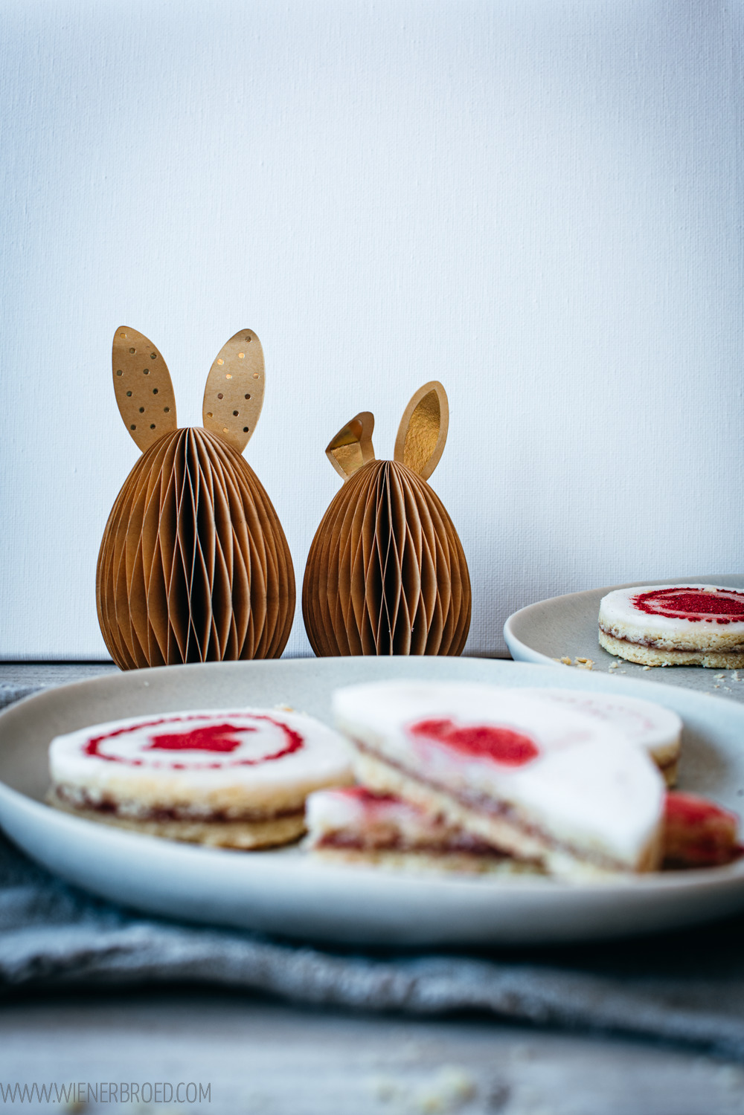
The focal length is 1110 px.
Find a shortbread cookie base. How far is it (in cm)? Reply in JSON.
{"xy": [494, 825], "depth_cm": 22.2}
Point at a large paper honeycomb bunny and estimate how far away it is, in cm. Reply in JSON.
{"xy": [193, 522], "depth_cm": 40.4}
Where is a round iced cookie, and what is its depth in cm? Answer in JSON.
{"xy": [199, 775], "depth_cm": 24.6}
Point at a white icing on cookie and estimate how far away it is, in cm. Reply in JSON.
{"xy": [514, 760], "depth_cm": 22.8}
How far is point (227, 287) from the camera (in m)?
0.527
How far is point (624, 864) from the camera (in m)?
0.204
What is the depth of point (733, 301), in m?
0.543
